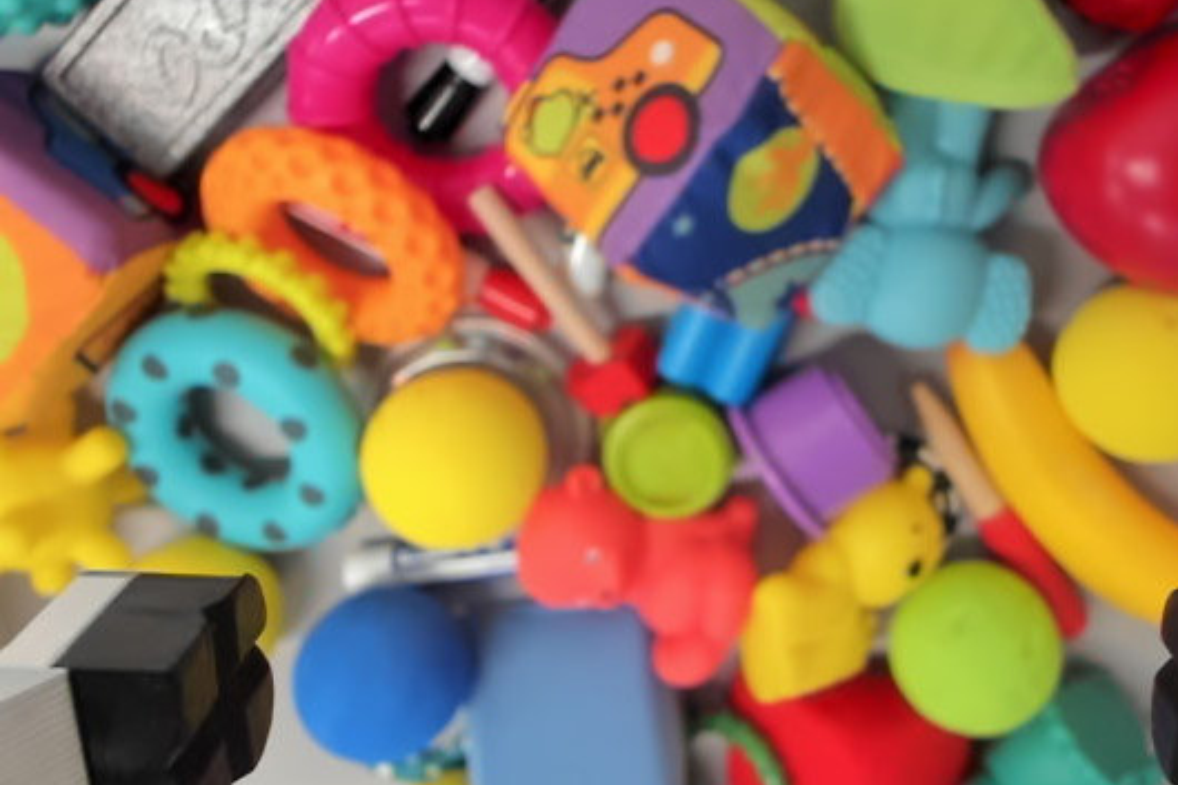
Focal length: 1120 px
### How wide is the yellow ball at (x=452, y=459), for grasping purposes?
6.1 cm

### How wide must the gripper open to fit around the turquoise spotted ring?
9.1 cm

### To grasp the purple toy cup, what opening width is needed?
4.3 cm

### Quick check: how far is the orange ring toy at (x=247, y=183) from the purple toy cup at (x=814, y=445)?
20.1 cm

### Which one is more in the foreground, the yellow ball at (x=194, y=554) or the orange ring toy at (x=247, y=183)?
the orange ring toy

